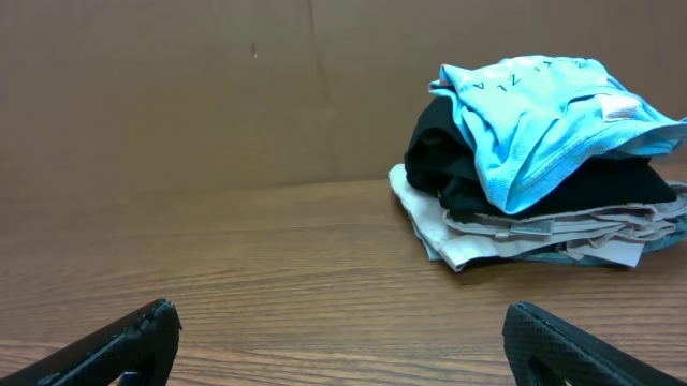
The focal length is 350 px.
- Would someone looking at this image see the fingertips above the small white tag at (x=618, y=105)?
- No.
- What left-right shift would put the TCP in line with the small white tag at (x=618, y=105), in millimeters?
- Right 232mm.
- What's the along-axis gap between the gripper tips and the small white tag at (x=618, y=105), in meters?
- Approximately 0.223m.
